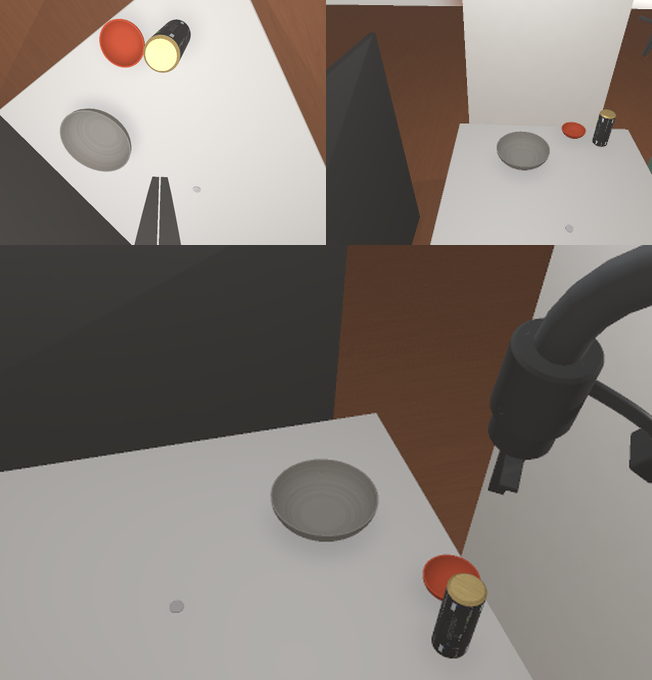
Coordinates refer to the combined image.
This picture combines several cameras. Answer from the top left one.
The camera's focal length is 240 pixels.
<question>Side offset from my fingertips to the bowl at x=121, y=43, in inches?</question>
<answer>3.3 inches to the left</answer>
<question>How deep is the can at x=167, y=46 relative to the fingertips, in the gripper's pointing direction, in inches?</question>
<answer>8.9 inches</answer>
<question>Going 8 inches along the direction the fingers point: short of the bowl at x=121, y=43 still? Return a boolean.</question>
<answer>true</answer>
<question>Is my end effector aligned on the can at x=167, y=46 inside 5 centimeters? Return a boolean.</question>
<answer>true</answer>
